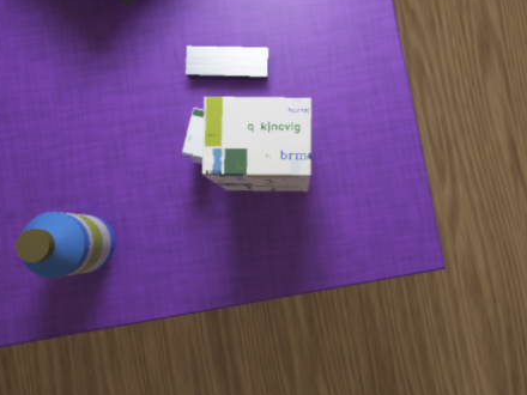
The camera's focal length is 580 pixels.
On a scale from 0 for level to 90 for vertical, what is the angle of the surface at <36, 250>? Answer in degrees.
0 degrees
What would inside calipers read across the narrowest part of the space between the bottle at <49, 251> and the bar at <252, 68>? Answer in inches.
7.4 inches
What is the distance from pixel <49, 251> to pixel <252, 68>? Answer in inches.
11.3 inches
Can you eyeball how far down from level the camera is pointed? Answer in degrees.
85 degrees
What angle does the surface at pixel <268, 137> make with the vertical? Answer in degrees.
90 degrees
